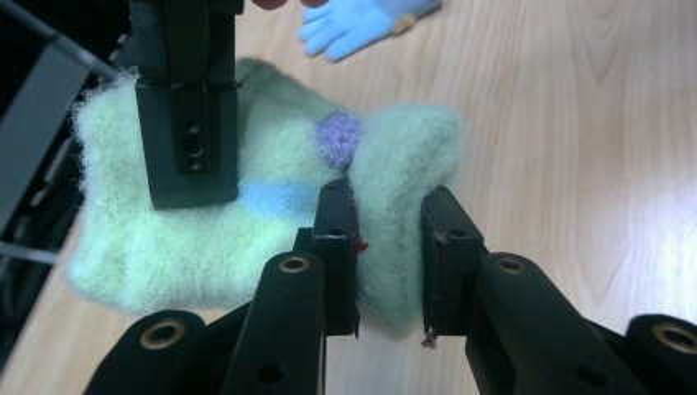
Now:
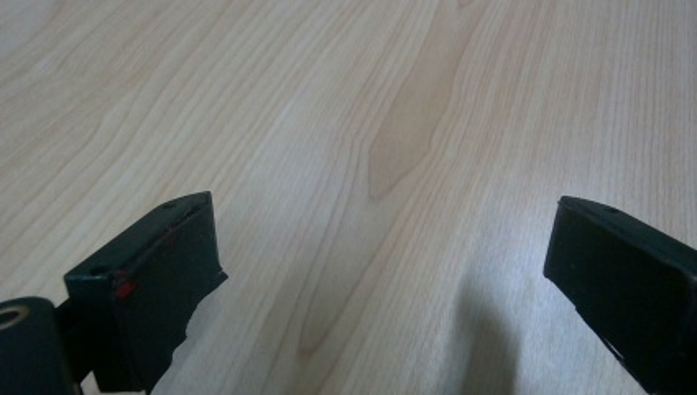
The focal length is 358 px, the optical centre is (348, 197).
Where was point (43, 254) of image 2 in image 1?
[375, 382]
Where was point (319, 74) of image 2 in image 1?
[501, 188]
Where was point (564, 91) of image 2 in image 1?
out of view
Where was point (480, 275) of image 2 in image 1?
out of view
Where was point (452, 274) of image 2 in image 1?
out of view
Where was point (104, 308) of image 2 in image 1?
on the gripper
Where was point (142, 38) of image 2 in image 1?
hidden
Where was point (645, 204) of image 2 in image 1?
out of view
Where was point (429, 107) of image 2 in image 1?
[613, 195]
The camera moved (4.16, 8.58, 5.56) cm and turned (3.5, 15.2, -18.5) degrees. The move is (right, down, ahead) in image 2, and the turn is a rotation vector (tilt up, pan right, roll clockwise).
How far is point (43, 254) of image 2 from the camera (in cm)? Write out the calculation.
In image 1: (375, 382)
Lens distortion: small
Corrected for the turn = (375, 382) rotated by (-3.5, -15.2, 18.5) degrees = (211, 401)
Parallax in x = 211 - 43 = 168 px
Pixels from centre = 211 - 348 = -137 px
Depth = (focal length * move right - pixels from centre * move ahead) / parallax = (358 * 4.16 - (-137) * 5.56) / 168 = (1489.28 - (-761.72)) / 168 = 2251 / 168 = 13.4 cm
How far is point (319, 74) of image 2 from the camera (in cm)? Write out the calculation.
In image 1: (501, 188)
Lens distortion: small
Corrected for the turn = (501, 188) rotated by (-3.5, -15.2, 18.5) degrees = (392, 241)
Parallax in y = 241 - 74 = 167 px
Pixels from centre = 241 - 197 = 44 px
Depth = (focal length * move down - pixels from centre * move ahead) / parallax = (358 * 8.58 - 44 * 5.56) / 167 = (3071.64 - 244.64) / 167 = 2827 / 167 = 16.9 cm
